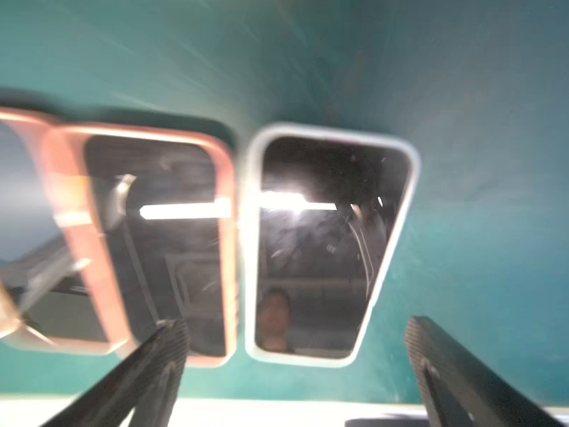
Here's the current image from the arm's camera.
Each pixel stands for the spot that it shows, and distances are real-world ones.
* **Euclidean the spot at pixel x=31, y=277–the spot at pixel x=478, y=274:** 27.4 centimetres.
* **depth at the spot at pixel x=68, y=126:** 11.2 centimetres.
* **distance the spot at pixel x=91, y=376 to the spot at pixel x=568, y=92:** 34.9 centimetres.
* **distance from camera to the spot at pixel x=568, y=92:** 10.1 centimetres.
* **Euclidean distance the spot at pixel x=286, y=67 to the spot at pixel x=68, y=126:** 10.3 centimetres.
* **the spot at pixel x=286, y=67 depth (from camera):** 10.2 centimetres.
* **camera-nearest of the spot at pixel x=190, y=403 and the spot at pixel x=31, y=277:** The spot at pixel x=31, y=277.
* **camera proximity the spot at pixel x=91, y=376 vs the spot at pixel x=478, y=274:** The spot at pixel x=478, y=274.
